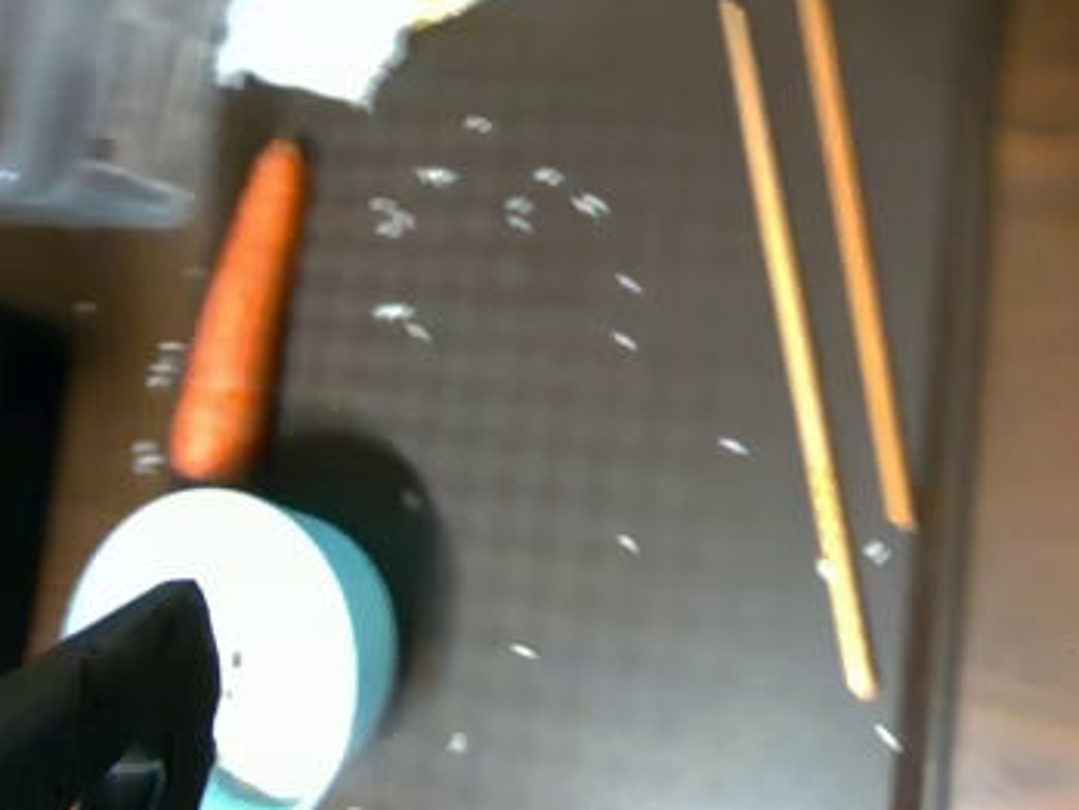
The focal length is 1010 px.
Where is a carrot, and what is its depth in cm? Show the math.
Location: (233, 316)
Edge pixels: (205, 304), (284, 320)
Apparent size = sqrt((284 - 205)**2 + (320 - 304)**2) = 81 px
Actual size ~ 2.9 cm
Distance = focal length * actual size / apparent size = 1010 * 2.9 / 81 = 36.2 cm
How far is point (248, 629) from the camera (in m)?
0.372
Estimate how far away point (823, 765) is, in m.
0.317
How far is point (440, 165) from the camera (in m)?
0.393
